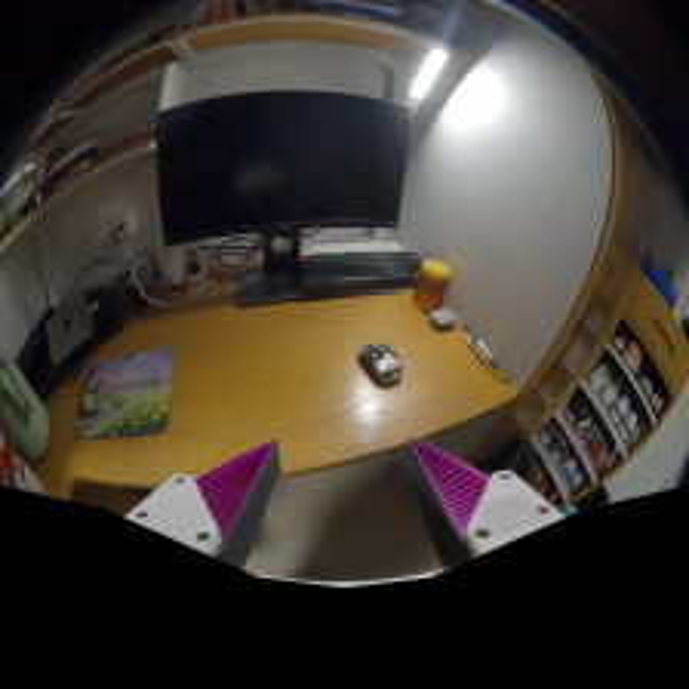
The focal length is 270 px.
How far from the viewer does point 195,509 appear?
2.95 inches

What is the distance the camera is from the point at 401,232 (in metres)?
0.840

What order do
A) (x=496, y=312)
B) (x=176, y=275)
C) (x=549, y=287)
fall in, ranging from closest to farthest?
1. (x=549, y=287)
2. (x=496, y=312)
3. (x=176, y=275)

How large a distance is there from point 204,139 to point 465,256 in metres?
0.647

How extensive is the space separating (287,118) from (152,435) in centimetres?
64.1

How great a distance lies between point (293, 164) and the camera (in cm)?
45.8

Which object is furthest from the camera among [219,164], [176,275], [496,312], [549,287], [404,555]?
[404,555]

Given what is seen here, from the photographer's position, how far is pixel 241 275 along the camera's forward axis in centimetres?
71.3

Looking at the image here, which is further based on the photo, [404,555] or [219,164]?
[404,555]

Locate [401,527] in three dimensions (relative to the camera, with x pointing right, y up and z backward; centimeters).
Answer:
(24.7, -80.6, -95.6)

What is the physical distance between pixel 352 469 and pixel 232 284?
95.1 cm

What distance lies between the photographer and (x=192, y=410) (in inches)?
15.74

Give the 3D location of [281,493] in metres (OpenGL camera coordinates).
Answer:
(-0.280, -0.662, -1.032)

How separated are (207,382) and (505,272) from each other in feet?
2.073

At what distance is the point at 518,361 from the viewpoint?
48.6 centimetres

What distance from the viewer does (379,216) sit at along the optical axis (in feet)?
1.957

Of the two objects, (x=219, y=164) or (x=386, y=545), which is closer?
(x=219, y=164)

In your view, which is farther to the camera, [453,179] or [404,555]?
[404,555]

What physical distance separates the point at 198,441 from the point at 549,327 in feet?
2.109

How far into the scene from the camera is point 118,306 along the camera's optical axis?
0.587 m

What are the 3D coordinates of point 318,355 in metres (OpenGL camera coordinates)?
(-0.052, -0.023, -0.528)

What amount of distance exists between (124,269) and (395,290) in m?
0.874

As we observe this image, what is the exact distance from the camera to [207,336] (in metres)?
0.537
